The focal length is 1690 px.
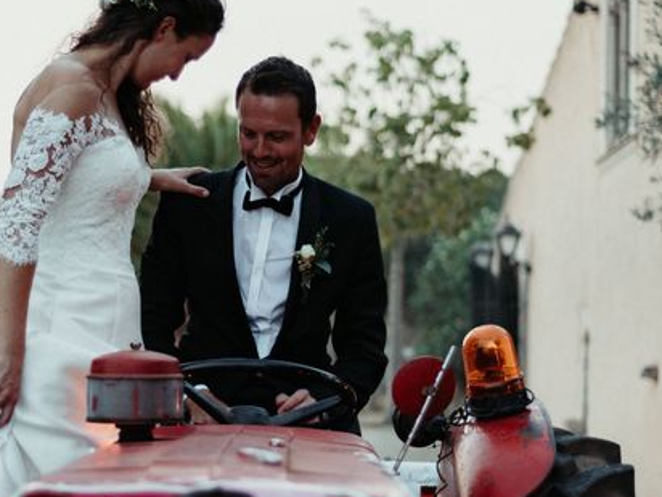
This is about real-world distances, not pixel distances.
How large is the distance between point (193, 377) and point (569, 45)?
1663 cm

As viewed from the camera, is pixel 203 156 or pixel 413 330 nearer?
pixel 203 156

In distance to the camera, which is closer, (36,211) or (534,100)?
(36,211)

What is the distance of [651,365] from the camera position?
49.8 ft

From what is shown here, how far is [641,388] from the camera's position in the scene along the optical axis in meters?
15.6

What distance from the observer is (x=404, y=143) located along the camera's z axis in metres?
26.3

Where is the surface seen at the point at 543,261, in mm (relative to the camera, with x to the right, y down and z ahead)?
(3023, 183, 23951)

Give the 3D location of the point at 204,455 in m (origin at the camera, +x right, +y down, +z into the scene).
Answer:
(-0.25, 0.42, 3.38)

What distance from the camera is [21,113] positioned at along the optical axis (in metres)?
4.55

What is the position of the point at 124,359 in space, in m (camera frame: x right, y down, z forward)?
(-0.44, 0.24, 3.57)

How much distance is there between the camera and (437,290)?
47.6m

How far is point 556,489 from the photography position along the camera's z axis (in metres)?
4.21

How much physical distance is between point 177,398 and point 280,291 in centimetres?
153

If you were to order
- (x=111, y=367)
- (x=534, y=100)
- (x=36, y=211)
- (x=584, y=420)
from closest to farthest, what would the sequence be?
(x=111, y=367)
(x=36, y=211)
(x=584, y=420)
(x=534, y=100)

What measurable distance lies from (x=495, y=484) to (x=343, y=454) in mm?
641

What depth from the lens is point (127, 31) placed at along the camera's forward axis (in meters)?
4.70

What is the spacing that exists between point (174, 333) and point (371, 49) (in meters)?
20.9

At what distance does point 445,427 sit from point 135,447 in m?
1.41

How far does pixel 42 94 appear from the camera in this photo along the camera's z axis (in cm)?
452

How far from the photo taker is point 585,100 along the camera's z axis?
65.2 ft

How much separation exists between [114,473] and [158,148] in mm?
1982

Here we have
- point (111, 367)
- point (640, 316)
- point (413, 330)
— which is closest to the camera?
point (111, 367)

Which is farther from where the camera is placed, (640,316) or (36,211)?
(640,316)
